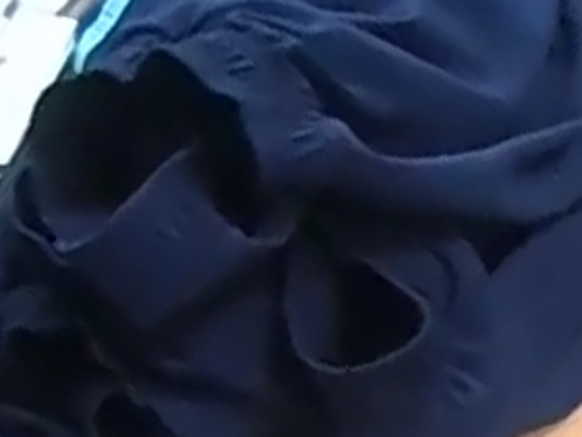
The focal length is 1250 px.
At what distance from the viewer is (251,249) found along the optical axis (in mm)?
557

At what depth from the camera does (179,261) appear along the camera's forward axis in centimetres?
53.8

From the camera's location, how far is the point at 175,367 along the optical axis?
55.3cm

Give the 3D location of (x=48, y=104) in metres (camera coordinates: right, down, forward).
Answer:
(-0.123, -0.057, 0.643)

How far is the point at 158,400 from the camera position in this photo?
1.839 feet

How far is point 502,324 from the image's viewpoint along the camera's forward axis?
0.602 meters

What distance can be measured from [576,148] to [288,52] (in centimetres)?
17.6

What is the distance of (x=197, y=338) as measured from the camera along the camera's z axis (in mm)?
553

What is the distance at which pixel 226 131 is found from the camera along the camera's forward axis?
1.947ft

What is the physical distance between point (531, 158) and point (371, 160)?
4.84 inches

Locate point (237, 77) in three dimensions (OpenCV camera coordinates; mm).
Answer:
(-24, -64, 578)

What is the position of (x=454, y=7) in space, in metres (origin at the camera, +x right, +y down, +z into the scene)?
(0.087, -0.111, 0.667)

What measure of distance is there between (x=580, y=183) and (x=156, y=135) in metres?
0.226

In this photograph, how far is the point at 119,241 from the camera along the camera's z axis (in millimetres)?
529

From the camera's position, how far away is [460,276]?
585 mm
